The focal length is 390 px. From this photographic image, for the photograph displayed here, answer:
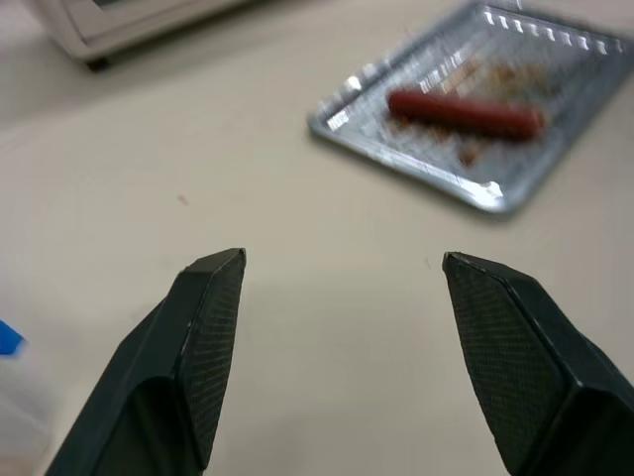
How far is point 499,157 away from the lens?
21.7cm

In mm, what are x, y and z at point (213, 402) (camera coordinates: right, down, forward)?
(-19, 31, 73)

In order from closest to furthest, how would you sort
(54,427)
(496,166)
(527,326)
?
(527,326) → (54,427) → (496,166)

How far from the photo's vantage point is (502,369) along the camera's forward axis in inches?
2.85

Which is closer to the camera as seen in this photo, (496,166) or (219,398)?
(219,398)

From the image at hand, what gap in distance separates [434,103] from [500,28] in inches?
5.59

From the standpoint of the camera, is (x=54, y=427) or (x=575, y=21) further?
(x=575, y=21)

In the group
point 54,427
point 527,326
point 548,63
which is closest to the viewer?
point 527,326

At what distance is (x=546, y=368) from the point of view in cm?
6.1

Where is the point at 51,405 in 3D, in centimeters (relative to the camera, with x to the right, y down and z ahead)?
(-9.7, 6.1, 14.1)

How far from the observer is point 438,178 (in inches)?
8.39

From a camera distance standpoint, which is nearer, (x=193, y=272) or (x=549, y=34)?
(x=193, y=272)

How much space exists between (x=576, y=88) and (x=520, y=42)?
7.5cm

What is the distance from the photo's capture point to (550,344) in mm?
61

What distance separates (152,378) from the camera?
0.057 meters

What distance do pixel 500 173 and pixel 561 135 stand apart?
5.1cm

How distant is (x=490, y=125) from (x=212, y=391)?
224 millimetres

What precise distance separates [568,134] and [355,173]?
12.6 cm

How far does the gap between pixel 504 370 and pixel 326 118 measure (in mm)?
221

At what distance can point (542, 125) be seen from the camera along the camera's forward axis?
224 mm

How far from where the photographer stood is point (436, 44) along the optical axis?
31.1cm

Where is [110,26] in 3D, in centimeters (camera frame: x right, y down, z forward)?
(-17.1, -18.0, 32.0)

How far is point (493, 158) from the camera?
0.217 meters
